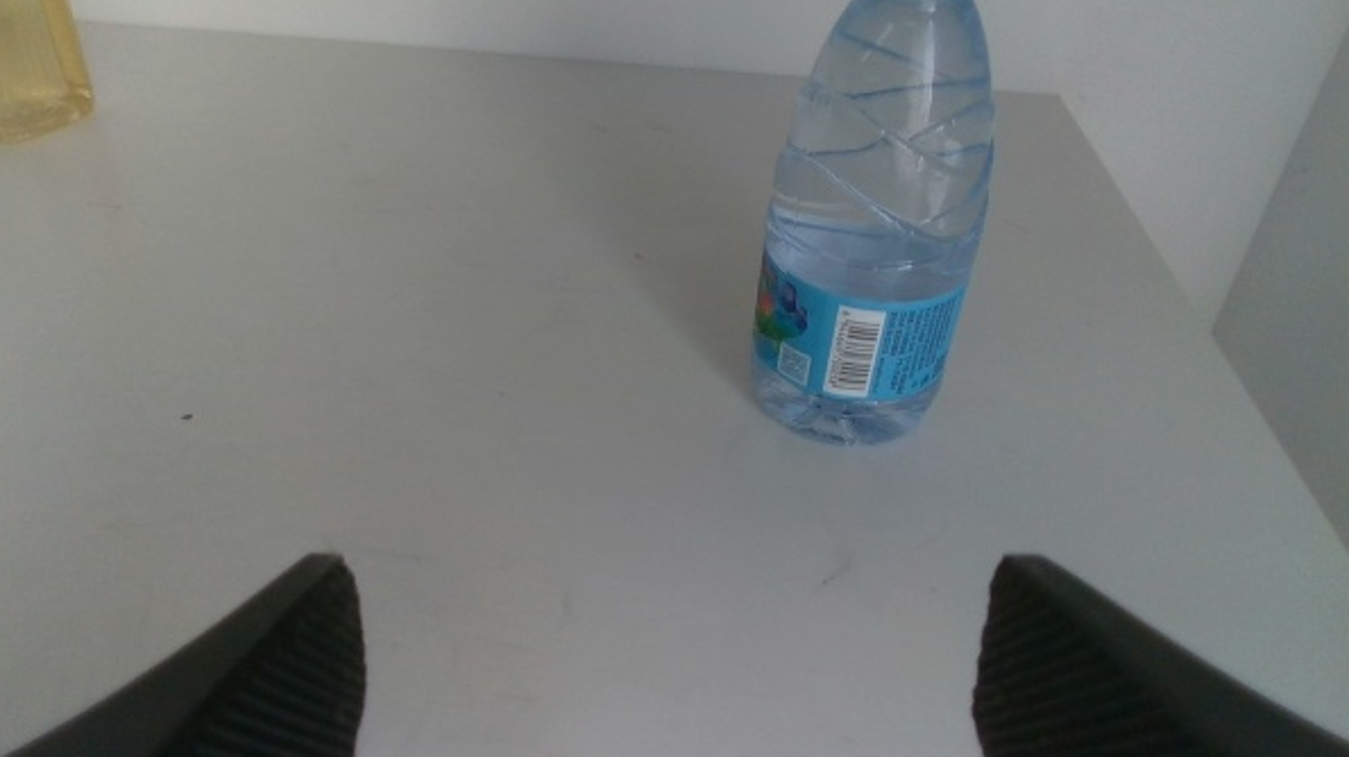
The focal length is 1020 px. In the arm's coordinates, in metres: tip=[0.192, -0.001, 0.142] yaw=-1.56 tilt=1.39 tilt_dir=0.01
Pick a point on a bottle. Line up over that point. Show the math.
Bottle: at (883, 168)
Spot straight below the gripper: below the picture
Offset right in the picture ≈ 0.065 m
Offset up in the picture ≈ 0.182 m
Picture right, in the arm's axes = (cos(yaw), sin(yaw)) = (cos(-1.56), sin(-1.56)) = (0.011, -1.000)
Picture up, in the arm's axes = (-sin(yaw), cos(yaw)) = (1.000, 0.011)
Move = offset right × picture right + offset up × picture up = 0.065 × (0.011, -1.000) + 0.182 × (1.000, 0.011) = (0.183, -0.063) m
Goal = tip + move = (0.192, -0.001) + (0.183, -0.063) = (0.375, -0.064) m
Distance to move = √(0.183² + (-0.063)²) = 0.194 m
Lined up before moving (within 0.02 m)? 0.194 ≥ 0.02, so no
